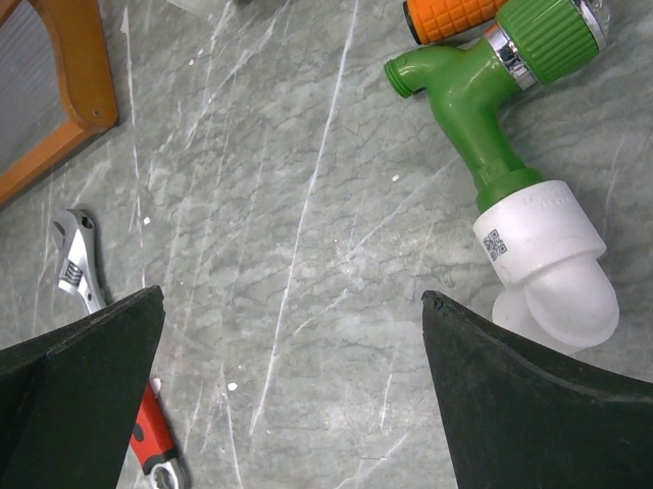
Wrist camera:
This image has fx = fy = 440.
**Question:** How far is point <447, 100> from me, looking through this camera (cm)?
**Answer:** Point <447, 100> sits about 19.3 cm away.

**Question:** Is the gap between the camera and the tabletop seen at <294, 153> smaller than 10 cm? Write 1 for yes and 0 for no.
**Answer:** 0

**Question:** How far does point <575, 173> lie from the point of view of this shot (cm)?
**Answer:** Depth: 19.3 cm.

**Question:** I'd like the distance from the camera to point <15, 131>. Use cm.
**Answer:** The camera is 40.4 cm from point <15, 131>.

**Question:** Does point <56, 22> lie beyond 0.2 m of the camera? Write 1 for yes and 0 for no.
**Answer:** 1

